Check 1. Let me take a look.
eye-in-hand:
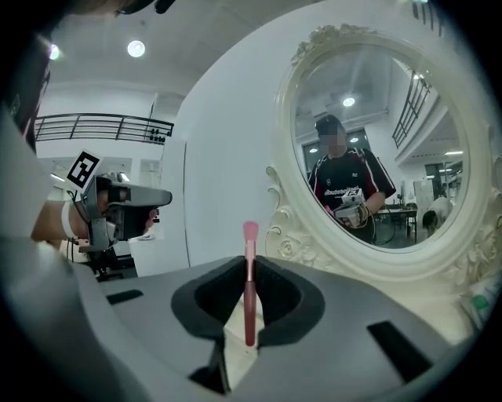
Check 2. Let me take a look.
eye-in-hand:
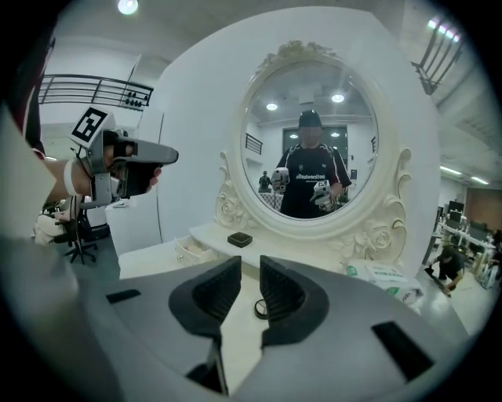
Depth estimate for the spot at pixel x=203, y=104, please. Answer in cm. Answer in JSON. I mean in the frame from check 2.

{"result_cm": 57}

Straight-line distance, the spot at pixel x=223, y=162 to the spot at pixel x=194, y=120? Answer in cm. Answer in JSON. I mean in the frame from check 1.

{"result_cm": 89}

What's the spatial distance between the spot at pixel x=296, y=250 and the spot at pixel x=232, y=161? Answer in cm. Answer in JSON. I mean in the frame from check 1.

{"result_cm": 44}

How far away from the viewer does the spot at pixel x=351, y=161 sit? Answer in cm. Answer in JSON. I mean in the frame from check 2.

{"result_cm": 27}

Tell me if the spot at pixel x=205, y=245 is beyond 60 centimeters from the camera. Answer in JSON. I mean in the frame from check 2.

{"result": false}

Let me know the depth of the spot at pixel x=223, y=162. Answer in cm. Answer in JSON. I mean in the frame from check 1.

{"result_cm": 58}

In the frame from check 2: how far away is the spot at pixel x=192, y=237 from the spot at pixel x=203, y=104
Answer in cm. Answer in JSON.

{"result_cm": 75}

